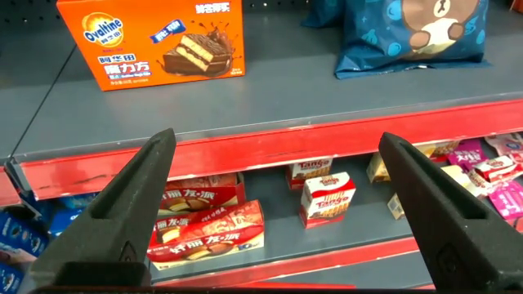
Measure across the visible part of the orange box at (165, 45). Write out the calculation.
Physical size ~ 18.4 cm
Edges: (78, 45), (243, 45)
Size in the image = 243 - 78 = 165 px
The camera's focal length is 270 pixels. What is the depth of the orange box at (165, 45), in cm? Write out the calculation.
Distance = focal length * physical size / size in the image = 270 * 18.4 / 165 = 30.1 cm
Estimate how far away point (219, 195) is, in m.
0.632
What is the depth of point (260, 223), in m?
0.552
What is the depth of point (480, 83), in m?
0.329
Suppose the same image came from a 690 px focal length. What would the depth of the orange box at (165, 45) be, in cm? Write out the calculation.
Distance = focal length * physical size / size in the image = 690 * 18.4 / 165 = 76.9 cm
